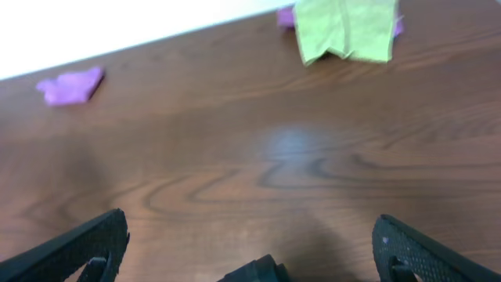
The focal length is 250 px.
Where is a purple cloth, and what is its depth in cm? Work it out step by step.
Location: (70, 89)
Endpoints: (44, 94), (99, 82)
Size in the image = √((99 − 44)² + (94 − 82)²) = 56 px
Actual size ≈ 16.0 cm
Distance from the camera = focal length × actual size / size in the image = 250 × 16.0 / 56 = 71.4 cm
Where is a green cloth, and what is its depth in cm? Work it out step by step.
Location: (343, 27)
Endpoints: (297, 32), (392, 32)
Size in the image = 392 − 297 = 95 px
Actual size ≈ 20.9 cm
Distance from the camera = focal length × actual size / size in the image = 250 × 20.9 / 95 = 55.0 cm
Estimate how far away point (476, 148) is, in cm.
40.2
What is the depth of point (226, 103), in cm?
59.8
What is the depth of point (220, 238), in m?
0.426
